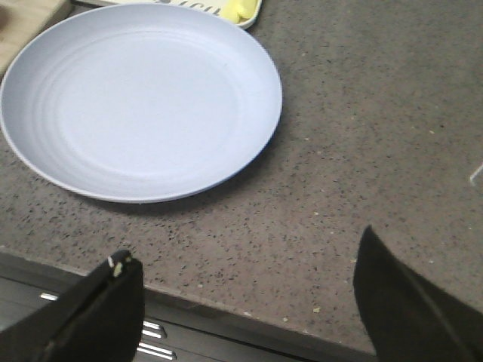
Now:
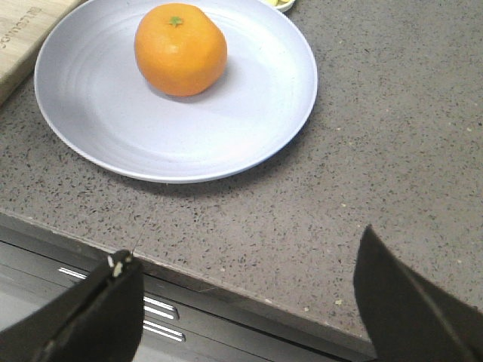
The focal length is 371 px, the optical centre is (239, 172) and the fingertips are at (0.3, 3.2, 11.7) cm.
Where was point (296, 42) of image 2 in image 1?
[259, 58]
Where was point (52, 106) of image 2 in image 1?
[18, 132]
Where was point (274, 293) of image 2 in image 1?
[252, 306]
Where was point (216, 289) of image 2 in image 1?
[196, 306]
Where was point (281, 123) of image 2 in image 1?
[250, 136]
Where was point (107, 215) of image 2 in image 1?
[81, 239]
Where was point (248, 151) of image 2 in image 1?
[219, 166]
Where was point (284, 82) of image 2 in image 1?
[251, 97]
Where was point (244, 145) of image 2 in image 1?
[216, 161]
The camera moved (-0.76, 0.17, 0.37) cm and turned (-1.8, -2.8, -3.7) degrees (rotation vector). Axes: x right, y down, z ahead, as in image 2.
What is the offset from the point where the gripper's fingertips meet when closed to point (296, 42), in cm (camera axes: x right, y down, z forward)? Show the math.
Match in image 1: (259, 58)
Lens distortion: small, but the shift is too small to rely on once the turn is undone
Depth ~ 33.6 cm
Right of the camera = (x - centre x) * depth / focal length = (296 - 239) * 33.6 / 371 = 5.2 cm
Down from the camera = (y - centre y) * depth / focal length = (42 - 172) * 33.6 / 371 = -11.8 cm
Offset = (right, down, depth) - fingertips = (5.2, -11.8, 33.6) - (0.3, 3.2, 11.7) = (4.9, -15.0, 21.9) cm
Between the fingers? no
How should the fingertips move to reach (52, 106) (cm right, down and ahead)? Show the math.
Match in image 1: (18, 132)
Lens distortion: small
Without the rotation = (18, 132) rotated by (1.8, 2.8, 3.7) degrees = (44, 108)
Disparity in x = 44 - 52 = -8 px, too small to triangulate
Depth ~ 28.4 cm
Right of the camera ~ -14.1 cm
Down from the camera ~ -5.0 cm
Offset = (right, down, depth) - fingertips = (-14.1, -5.0, 28.4) - (0.3, 3.2, 11.7) = (-14.4, -8.2, 16.7) cm
Between the fingers? no
